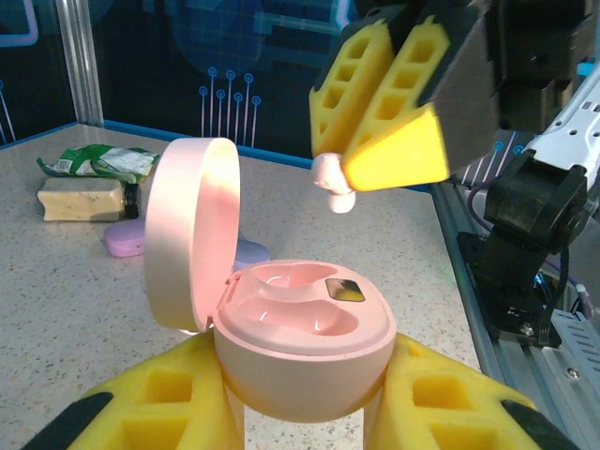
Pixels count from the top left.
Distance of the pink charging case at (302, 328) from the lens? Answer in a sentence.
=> From the viewpoint of this photo, the pink charging case at (302, 328) is 7 centimeters away.
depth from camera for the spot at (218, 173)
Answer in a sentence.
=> In camera coordinates, the spot at (218, 173) has a depth of 10 centimeters.
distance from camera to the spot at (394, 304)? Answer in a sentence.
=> In camera coordinates, the spot at (394, 304) has a depth of 39 centimeters.
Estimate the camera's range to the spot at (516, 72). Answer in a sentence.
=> In this image, the depth of the spot at (516, 72) is roughly 15 centimeters.
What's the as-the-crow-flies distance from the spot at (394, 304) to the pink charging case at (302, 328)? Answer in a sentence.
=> From the spot at (394, 304) to the pink charging case at (302, 328) it is 34 centimeters.
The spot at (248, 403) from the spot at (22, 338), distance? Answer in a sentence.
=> The estimated distance from the spot at (22, 338) to the spot at (248, 403) is 31 centimeters.
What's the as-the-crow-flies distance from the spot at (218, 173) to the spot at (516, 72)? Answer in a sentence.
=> Between the spot at (218, 173) and the spot at (516, 72), the distance is 13 centimeters.
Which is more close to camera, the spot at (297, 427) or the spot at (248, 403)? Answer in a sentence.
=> Looking at the spot at (297, 427) and the spot at (248, 403), the camera sits closer to the spot at (248, 403).
